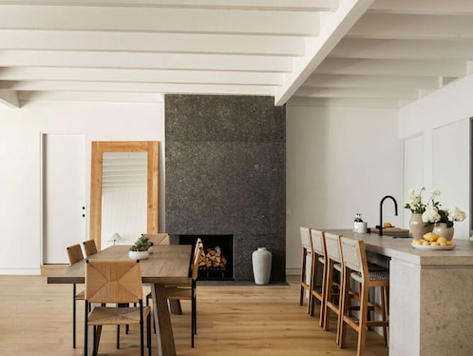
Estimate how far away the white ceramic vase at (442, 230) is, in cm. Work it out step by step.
Edges: (433, 226), (454, 235)
Real size ~ 16.2 cm
Size in the image = sqrt((454 - 433)**2 + (235 - 226)**2) = 23 px
Focal length ~ 440 px
Distance from the camera = focal length * real size / size in the image = 440 * 16.2 / 23 = 309.9 cm
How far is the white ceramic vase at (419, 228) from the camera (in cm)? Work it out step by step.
Edges: (418, 213), (418, 239)
Real size ~ 20.3 cm
Size in the image = 239 - 213 = 26 px
Distance from the camera = focal length * real size / size in the image = 440 * 20.3 / 26 = 343.5 cm
